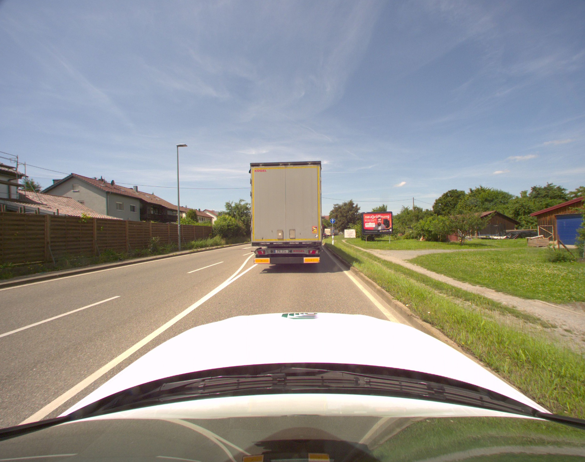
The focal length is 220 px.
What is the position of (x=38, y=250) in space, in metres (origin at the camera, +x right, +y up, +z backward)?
(-9.63, -0.78, -8.16)

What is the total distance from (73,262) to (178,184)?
8.95 metres

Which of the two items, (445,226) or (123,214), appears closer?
(445,226)

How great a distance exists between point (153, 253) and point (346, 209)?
4333 cm

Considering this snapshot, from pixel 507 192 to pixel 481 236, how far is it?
24.8 metres

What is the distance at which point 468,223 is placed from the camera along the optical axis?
946 inches

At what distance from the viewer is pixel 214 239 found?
71.0ft

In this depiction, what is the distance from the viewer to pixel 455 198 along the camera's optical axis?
6181 cm

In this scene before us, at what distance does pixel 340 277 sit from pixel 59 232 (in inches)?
443

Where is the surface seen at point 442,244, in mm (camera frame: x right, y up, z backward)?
(16351, -1640, -24569)

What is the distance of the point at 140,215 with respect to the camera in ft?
125

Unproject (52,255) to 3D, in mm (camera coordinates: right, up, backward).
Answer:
(-9592, -1009, -8584)

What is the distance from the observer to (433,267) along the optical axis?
34.0 feet

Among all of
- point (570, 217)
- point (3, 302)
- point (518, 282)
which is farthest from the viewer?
point (570, 217)

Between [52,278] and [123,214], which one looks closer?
[52,278]

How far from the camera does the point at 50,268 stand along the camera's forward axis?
829 centimetres

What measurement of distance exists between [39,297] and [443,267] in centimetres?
1383

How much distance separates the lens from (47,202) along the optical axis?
22.9m

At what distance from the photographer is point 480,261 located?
11324mm

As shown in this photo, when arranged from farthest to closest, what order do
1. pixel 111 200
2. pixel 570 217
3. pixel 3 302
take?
1. pixel 111 200
2. pixel 570 217
3. pixel 3 302

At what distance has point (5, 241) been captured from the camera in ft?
23.8

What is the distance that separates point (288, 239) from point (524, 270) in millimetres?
9419

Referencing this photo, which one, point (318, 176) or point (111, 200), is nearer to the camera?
point (318, 176)
